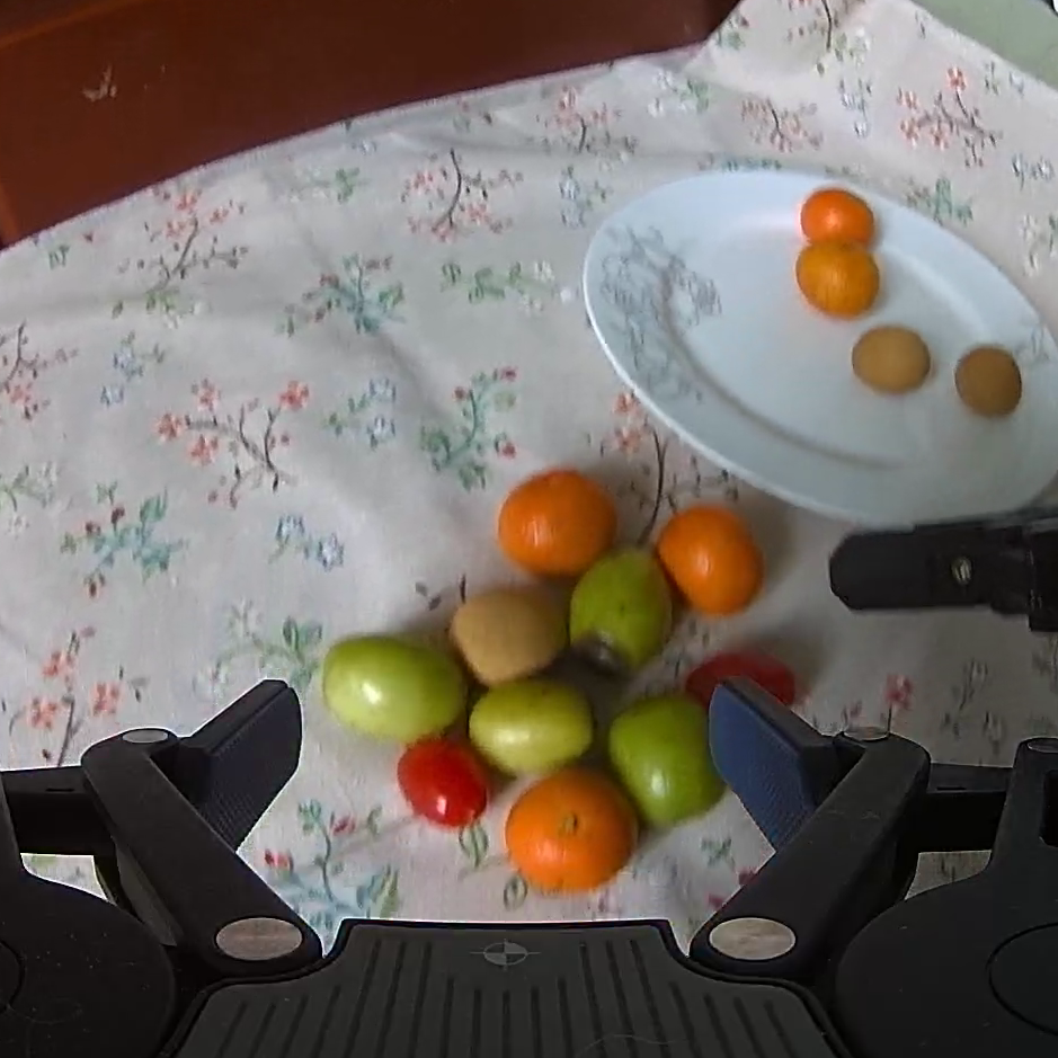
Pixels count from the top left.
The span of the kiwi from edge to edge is 2.9 cm.
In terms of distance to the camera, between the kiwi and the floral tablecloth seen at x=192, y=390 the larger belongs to the floral tablecloth.
